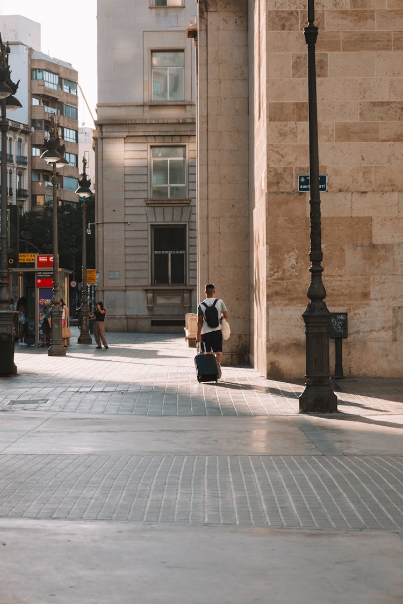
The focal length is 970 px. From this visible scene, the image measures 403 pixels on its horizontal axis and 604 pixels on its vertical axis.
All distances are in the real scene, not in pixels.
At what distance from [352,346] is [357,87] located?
4.36 meters

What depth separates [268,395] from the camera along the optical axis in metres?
14.2

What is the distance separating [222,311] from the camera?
1711 centimetres

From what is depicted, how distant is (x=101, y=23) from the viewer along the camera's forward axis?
4619 cm

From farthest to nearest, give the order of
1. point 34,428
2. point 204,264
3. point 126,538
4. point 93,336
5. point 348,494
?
point 93,336, point 204,264, point 34,428, point 348,494, point 126,538

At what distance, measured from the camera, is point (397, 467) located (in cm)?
811

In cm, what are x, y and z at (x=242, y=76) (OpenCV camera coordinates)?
(94, -519, 2220)

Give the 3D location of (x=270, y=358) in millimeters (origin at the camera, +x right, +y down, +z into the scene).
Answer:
(1152, 942, 16125)

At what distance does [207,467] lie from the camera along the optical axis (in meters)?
8.16

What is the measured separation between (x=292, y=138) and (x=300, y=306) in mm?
2825

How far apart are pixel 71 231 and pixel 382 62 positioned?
63.9 meters

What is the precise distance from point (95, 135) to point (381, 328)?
33.5 meters

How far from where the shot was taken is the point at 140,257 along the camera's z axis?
46.2 metres

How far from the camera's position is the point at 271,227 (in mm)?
16094

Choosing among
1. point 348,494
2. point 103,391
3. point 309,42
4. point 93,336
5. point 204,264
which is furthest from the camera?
point 93,336

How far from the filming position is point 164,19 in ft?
153

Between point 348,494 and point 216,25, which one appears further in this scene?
point 216,25

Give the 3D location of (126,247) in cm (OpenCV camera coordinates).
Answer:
(-358, -261, 4609)

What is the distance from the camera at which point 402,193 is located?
16156mm

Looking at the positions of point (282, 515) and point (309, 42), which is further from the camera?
point (309, 42)

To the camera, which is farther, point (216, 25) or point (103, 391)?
point (216, 25)

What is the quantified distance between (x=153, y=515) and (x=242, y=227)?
53.0ft

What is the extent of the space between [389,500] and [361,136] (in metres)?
10.4
